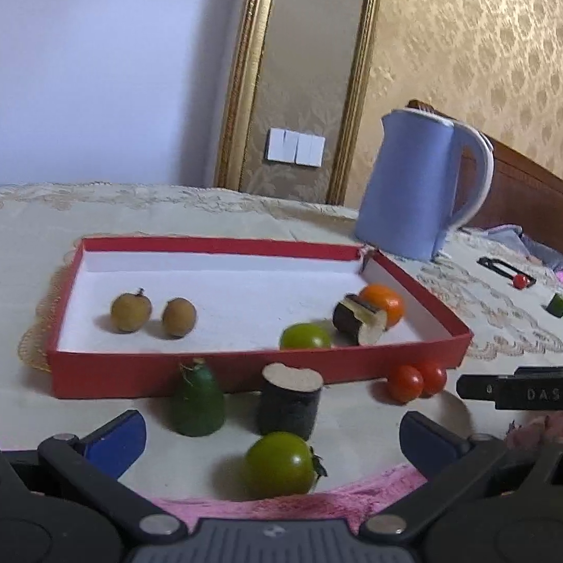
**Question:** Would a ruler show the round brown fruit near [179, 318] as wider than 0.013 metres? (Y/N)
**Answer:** Y.

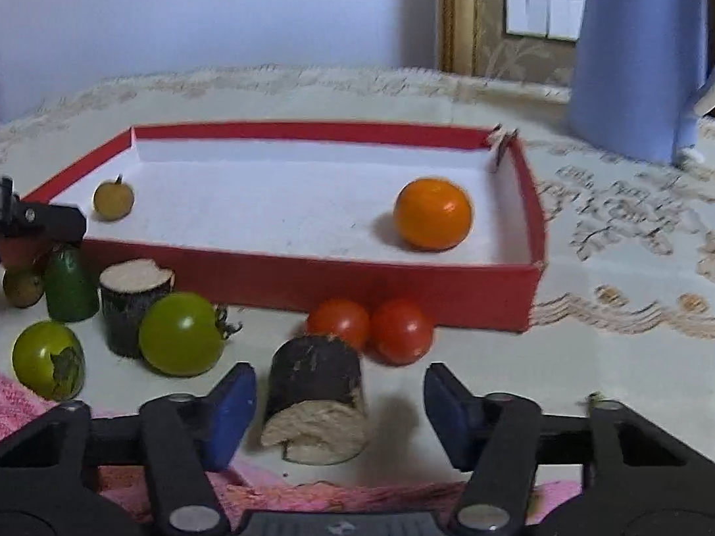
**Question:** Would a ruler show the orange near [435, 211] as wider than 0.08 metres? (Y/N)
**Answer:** N.

